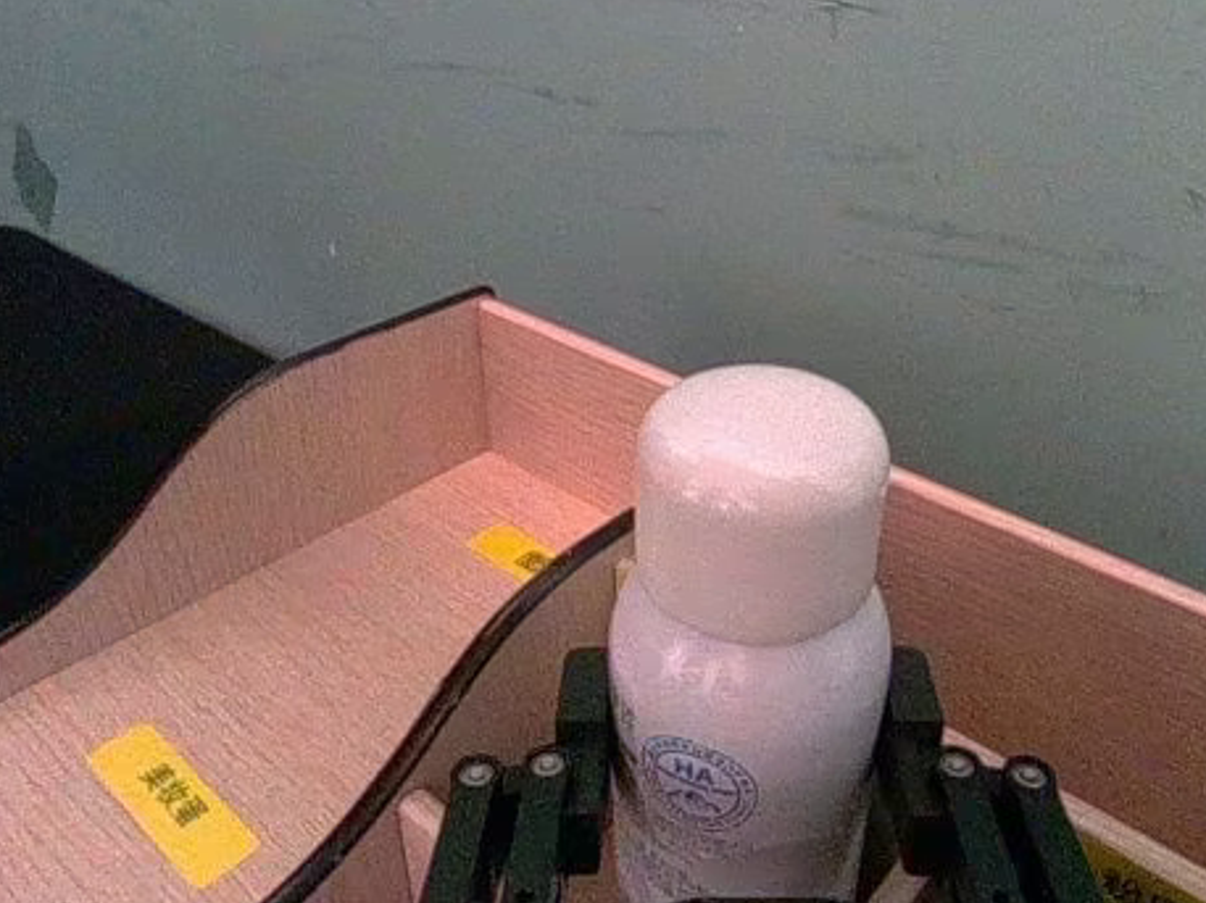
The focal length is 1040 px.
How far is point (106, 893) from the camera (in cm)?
19.7
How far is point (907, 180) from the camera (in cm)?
30.5
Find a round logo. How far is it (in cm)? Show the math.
Pixel: (699, 780)
Edge pixels: (641, 756), (752, 811)
Span in the image = √((752 - 641)² + (811 - 756)²) = 124 px
Physical span ≈ 1.7 cm
Distance from the camera = focal length · physical span / span in the image = 1040 · 1.7 / 124 = 14.3 cm
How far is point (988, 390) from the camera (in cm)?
31.5
